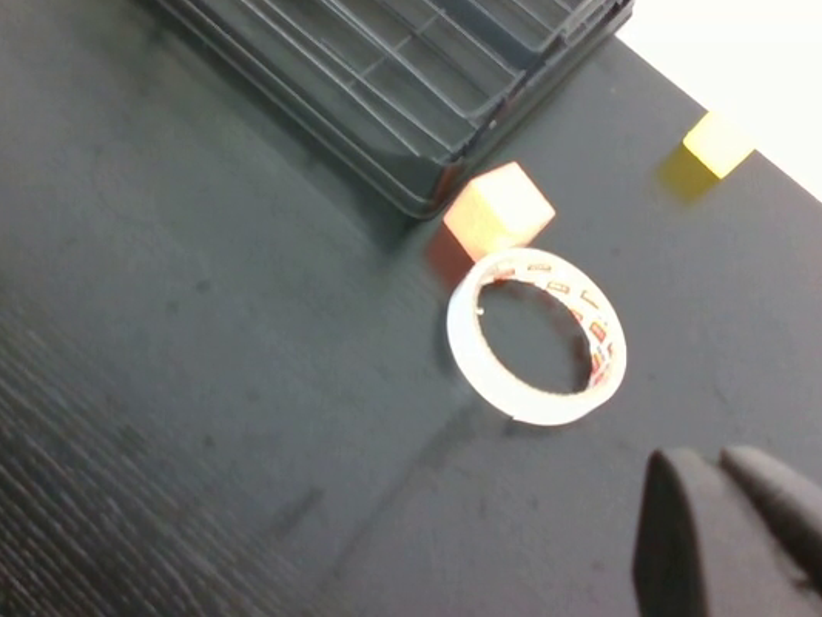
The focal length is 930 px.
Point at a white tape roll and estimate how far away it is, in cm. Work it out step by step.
Location: (539, 407)
Edge pixels: (470, 272), (601, 403)
Span in pixels = √((601 − 470)² + (403 − 272)²) = 185 px
Real span ≈ 9.4 cm
Depth = focal length × real span ÷ span in pixels = 930 × 9.4 ÷ 185 = 47.3 cm
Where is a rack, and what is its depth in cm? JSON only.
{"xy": [409, 11], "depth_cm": 59.2}
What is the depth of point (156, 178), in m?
0.469
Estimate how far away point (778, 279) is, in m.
0.600
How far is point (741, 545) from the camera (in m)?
0.092
